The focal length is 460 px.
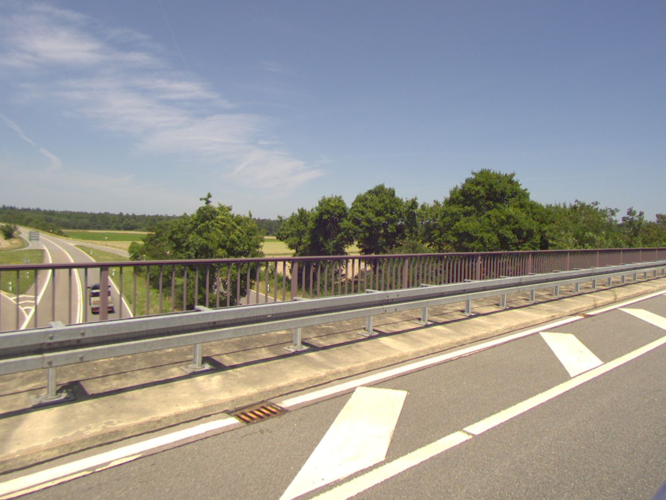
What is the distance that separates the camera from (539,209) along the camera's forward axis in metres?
40.5

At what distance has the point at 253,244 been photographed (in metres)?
32.7

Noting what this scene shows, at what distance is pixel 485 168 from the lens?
141ft

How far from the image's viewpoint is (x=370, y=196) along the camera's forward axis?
5027 centimetres

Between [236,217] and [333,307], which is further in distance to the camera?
[333,307]

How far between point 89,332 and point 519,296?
31.7 m

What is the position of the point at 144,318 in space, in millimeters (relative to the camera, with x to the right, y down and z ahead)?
(-15352, 5344, 37515)

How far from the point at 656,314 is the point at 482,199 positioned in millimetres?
33002

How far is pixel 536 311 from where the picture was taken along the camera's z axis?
9068mm

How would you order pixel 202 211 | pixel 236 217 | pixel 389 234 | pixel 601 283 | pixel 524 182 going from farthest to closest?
1. pixel 389 234
2. pixel 524 182
3. pixel 202 211
4. pixel 236 217
5. pixel 601 283

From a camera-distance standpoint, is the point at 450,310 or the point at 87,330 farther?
the point at 87,330

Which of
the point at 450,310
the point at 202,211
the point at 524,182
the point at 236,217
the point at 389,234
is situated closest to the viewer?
the point at 450,310

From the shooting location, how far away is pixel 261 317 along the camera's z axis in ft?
133

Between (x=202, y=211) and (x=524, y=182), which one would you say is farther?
(x=524, y=182)

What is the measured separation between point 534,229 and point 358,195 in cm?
1999

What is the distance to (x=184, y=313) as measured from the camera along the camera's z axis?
138 ft

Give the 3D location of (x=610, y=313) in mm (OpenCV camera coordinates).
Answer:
(5636, 1229, 9566)

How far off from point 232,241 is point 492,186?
2304 centimetres

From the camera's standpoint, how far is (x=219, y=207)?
37.2m

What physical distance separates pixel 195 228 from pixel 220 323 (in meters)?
8.42

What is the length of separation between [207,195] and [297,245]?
1068 inches

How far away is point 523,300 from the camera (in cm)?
1021

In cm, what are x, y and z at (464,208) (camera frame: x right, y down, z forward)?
(1184, -365, 4188)
